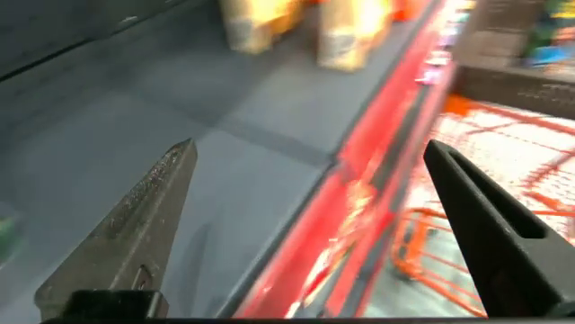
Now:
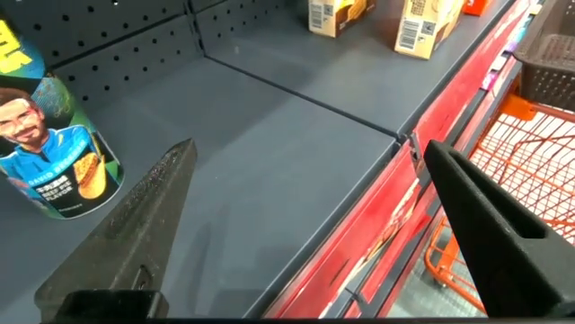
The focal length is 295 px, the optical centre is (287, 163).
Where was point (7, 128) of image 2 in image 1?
out of view
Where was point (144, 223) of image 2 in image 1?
on the gripper
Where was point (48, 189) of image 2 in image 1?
out of view
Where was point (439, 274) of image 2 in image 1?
[408, 269]
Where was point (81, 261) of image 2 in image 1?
on the gripper
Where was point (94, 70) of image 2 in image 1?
out of view
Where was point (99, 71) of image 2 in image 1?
out of view
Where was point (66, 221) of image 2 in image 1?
out of view
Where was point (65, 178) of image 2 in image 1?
out of view
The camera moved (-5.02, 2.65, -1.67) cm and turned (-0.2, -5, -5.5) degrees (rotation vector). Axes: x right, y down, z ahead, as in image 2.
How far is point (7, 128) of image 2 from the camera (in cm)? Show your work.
Same point in image 1: out of view, so can't triangulate
Depth by eye ~ 17.2 cm
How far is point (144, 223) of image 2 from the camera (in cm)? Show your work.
Same point in image 1: it moves with the camera, so can't triangulate
Depth by eye ~ 8.2 cm
